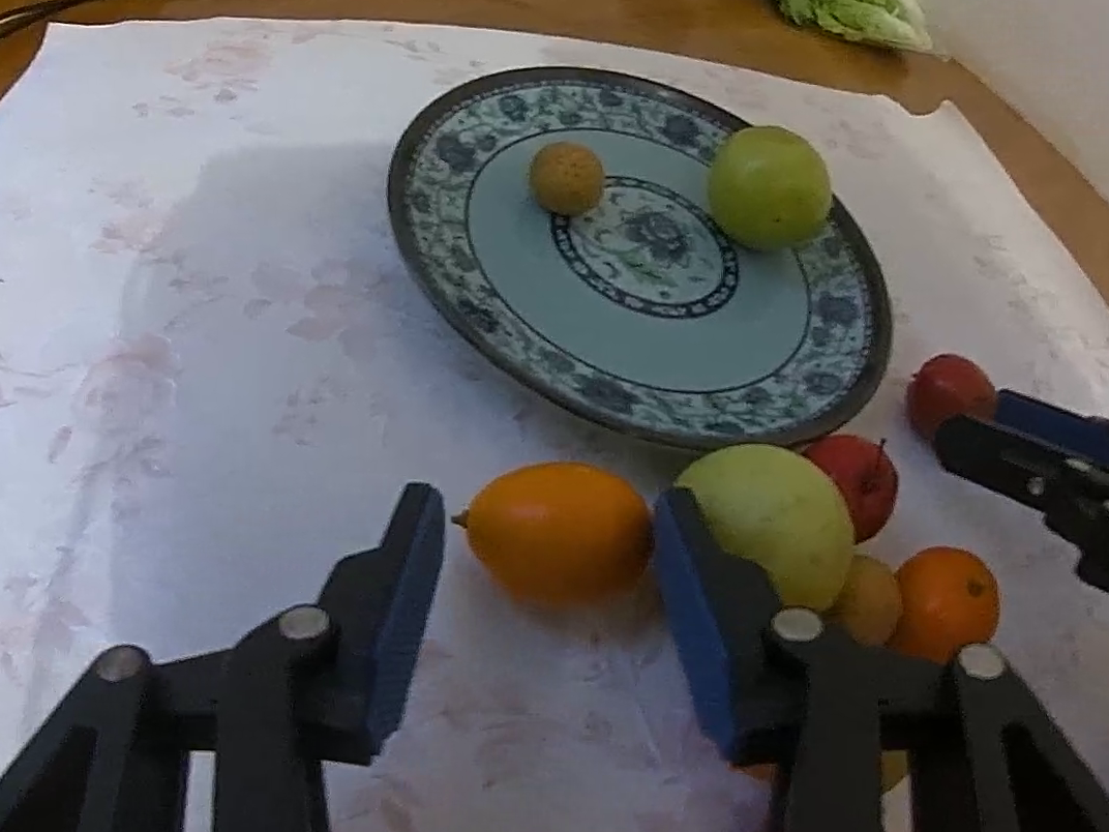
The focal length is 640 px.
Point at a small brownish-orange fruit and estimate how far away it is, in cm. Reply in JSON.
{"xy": [566, 177], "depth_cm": 19.6}
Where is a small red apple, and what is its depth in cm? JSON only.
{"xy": [860, 480], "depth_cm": 14.2}
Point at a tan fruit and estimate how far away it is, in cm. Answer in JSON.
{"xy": [868, 595], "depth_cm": 12.8}
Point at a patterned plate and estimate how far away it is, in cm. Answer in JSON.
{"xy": [837, 295], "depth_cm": 21.1}
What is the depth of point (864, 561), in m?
0.137
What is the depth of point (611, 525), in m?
0.118
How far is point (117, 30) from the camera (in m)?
0.245
